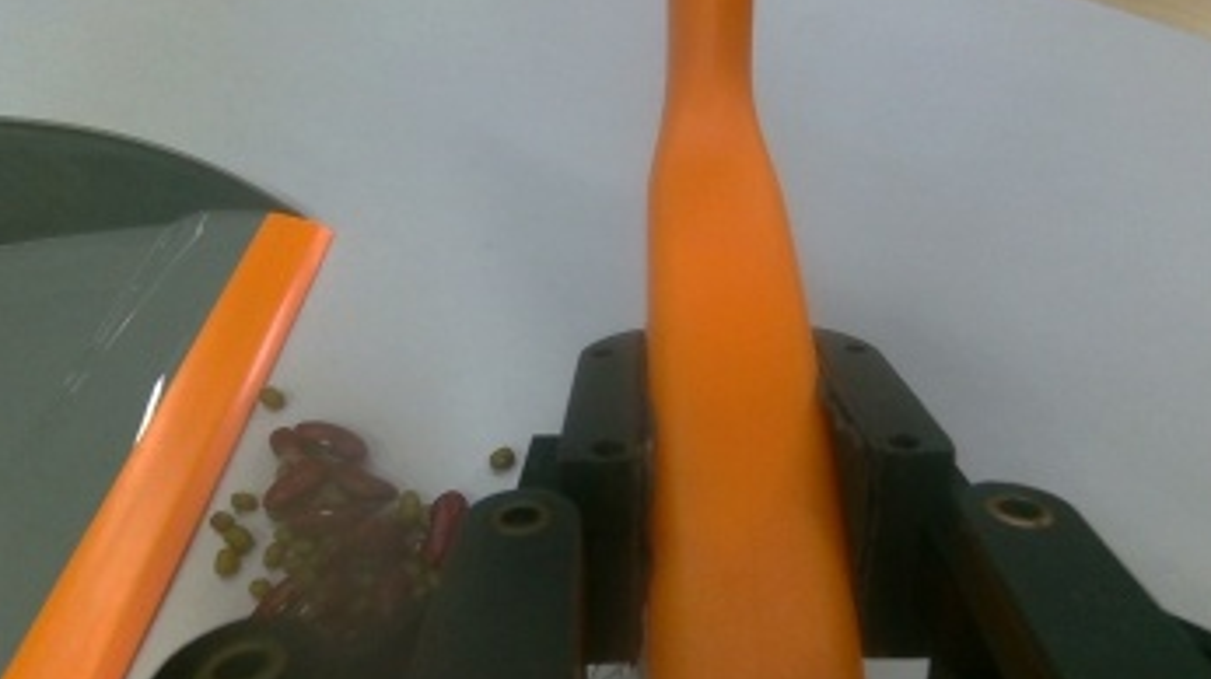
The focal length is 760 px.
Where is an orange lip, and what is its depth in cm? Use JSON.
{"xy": [155, 491], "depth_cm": 15.2}
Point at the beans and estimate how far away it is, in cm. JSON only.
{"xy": [334, 509], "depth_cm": 15.6}
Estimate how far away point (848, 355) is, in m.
0.102
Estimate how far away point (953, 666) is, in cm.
7.1
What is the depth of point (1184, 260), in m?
0.200
